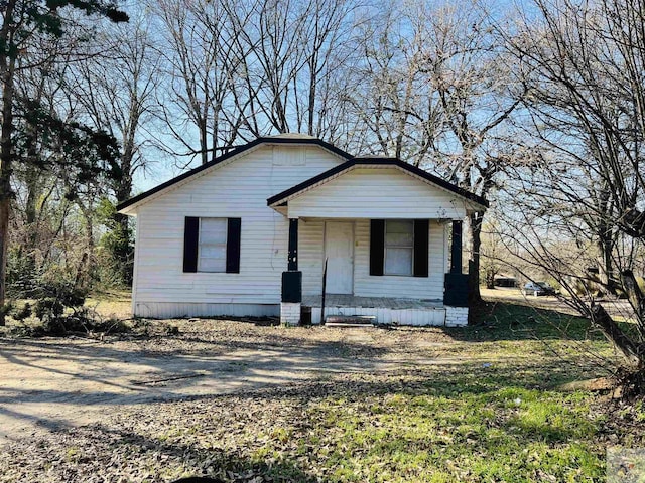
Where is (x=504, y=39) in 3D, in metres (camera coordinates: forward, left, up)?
(4.44, -1.87, 2.08)

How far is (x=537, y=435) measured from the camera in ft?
12.1

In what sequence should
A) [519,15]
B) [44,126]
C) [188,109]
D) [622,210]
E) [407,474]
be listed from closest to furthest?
[407,474] → [622,210] → [519,15] → [44,126] → [188,109]

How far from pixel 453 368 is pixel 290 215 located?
5696mm

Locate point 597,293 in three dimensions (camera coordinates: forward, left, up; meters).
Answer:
(4.79, -3.05, -0.58)

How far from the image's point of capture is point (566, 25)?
4.15m

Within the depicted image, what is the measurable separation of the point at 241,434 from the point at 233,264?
8573 mm

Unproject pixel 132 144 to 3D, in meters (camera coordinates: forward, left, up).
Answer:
(24.17, 10.66, 5.46)

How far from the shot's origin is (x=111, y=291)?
19.5m

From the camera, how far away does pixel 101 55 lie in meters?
9.98

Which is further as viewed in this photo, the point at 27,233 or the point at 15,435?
the point at 27,233

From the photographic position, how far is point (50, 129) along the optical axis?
9.51 meters

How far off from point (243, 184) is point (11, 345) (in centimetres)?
669

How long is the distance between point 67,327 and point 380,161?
8.14 meters

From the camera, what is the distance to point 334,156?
12719 mm

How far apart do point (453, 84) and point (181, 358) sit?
11516 mm

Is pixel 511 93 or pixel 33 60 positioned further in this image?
pixel 33 60

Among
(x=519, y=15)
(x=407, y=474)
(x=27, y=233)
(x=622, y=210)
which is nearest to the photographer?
(x=407, y=474)

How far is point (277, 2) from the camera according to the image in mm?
23047

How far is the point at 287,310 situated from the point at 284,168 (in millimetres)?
4369

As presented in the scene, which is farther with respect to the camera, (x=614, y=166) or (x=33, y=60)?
(x=33, y=60)

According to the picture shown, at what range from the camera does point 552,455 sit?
3.33 m

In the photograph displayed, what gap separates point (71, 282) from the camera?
11086mm
